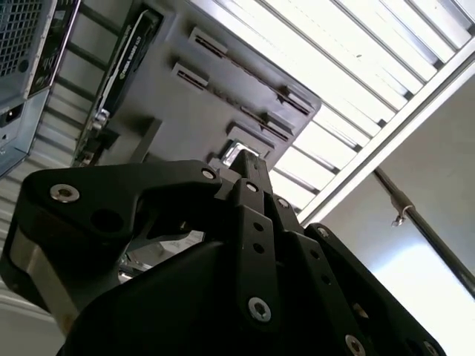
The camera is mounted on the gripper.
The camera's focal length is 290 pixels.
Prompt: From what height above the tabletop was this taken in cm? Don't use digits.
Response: Thirty-two centimetres.

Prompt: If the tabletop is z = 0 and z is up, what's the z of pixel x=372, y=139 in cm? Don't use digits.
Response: Zero centimetres.

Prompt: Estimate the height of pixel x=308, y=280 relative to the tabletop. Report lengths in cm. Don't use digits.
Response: Twenty-seven centimetres.

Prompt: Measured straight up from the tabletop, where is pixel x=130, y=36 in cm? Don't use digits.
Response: Eight centimetres.

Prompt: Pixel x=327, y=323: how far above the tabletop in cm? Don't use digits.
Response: Twenty-eight centimetres.

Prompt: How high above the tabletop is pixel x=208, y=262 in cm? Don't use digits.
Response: Twenty-seven centimetres.

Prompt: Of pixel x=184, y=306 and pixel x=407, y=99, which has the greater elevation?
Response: Pixel x=184, y=306.

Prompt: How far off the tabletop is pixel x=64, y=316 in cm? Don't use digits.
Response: Twenty-eight centimetres.

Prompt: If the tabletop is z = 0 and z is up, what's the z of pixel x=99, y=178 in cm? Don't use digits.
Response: Twenty-five centimetres.

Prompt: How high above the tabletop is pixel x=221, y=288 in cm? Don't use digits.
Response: Twenty-seven centimetres.

